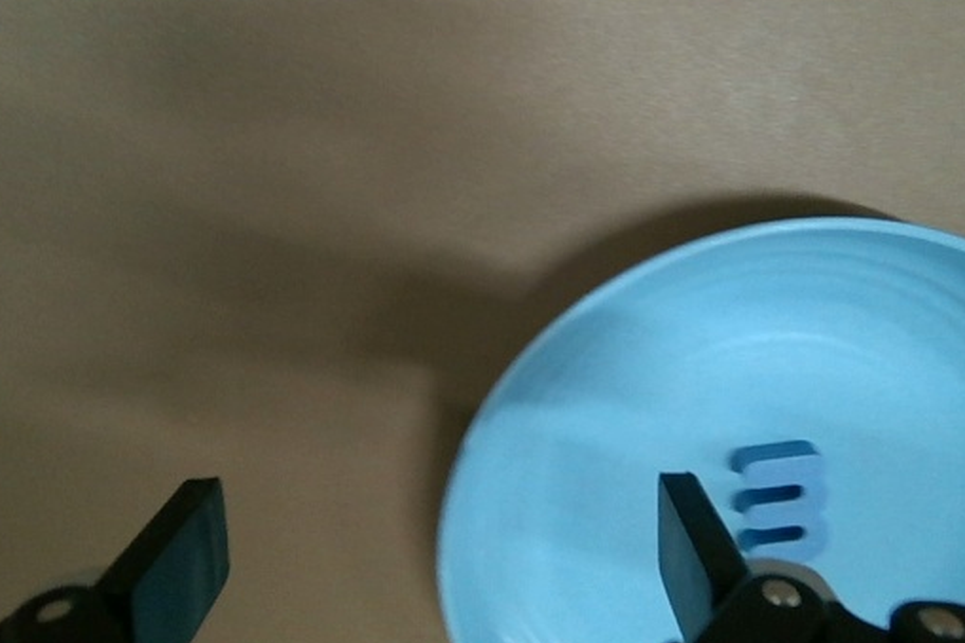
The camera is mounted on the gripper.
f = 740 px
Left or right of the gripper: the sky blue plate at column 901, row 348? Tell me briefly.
Hmm, right.

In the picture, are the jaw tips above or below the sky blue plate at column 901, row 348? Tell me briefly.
In the picture, the jaw tips are below the sky blue plate at column 901, row 348.

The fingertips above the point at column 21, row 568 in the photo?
Yes.

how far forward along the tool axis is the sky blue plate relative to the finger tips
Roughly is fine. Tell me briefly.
Still 44 mm.

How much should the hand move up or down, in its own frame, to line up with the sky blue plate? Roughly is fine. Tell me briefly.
18 mm up relative to the gripper axis.

